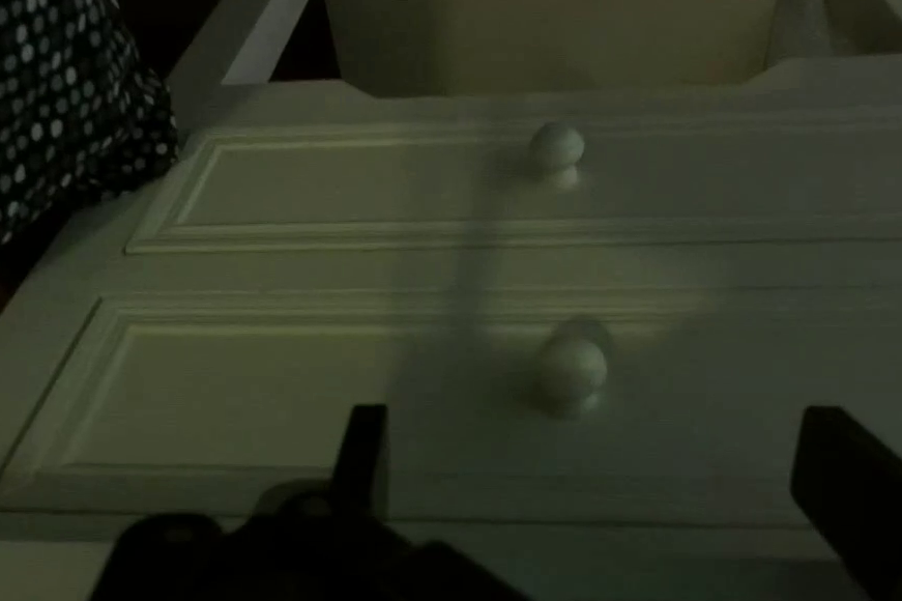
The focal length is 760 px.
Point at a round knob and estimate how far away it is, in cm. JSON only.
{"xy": [558, 142], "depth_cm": 26.2}
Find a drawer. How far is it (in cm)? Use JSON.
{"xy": [190, 415], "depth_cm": 21.0}
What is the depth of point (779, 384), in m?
0.200
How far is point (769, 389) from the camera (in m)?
0.199
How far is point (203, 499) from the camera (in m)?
0.190
